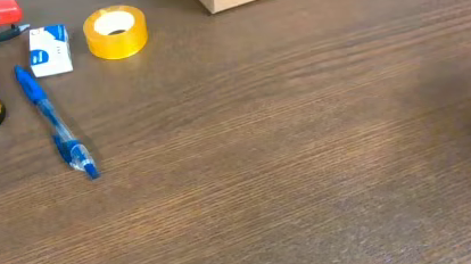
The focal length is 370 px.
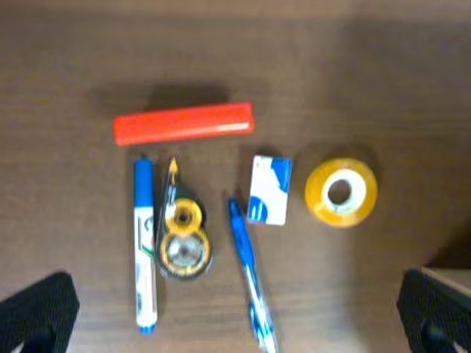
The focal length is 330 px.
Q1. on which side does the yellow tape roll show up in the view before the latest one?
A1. Left

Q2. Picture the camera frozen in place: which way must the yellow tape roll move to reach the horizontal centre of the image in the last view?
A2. Left

